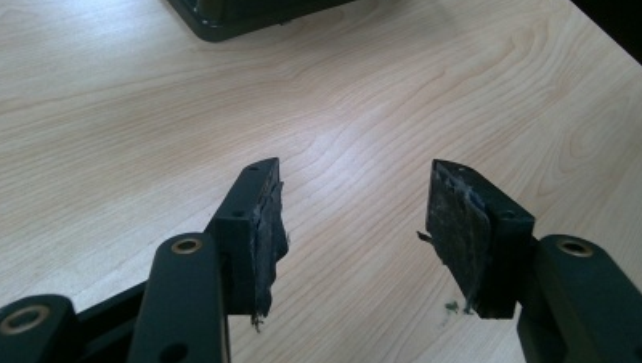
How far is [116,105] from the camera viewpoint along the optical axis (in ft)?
0.64

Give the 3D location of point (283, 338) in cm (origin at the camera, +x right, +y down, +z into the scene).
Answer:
(-1.8, 7.6, 16.8)

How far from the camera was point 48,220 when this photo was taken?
0.519 feet

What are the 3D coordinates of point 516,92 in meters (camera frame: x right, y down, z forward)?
(0.187, -0.086, 0.333)

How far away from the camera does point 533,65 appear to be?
0.37 metres

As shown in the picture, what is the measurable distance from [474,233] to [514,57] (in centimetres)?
35.6

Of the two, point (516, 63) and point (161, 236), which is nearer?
point (161, 236)

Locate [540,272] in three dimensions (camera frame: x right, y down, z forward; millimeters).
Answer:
(44, 18, 69)

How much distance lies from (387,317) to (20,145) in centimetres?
20.6

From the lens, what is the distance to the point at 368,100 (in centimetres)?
26.2

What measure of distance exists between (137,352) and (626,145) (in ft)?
1.51

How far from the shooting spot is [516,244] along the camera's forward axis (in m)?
0.07

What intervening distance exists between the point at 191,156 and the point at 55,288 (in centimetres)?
8.7

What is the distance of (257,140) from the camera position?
0.701ft

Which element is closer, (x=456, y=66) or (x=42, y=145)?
(x=42, y=145)

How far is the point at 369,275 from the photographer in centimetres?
19.7

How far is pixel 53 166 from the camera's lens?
16.9 centimetres

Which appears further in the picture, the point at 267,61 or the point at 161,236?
the point at 267,61

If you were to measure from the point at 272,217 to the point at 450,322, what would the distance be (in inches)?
6.13

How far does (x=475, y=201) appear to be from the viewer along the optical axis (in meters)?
0.08

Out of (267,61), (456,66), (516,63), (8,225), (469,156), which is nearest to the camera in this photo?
(8,225)

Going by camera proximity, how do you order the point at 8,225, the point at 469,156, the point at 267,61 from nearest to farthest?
1. the point at 8,225
2. the point at 267,61
3. the point at 469,156

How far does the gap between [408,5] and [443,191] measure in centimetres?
30.4
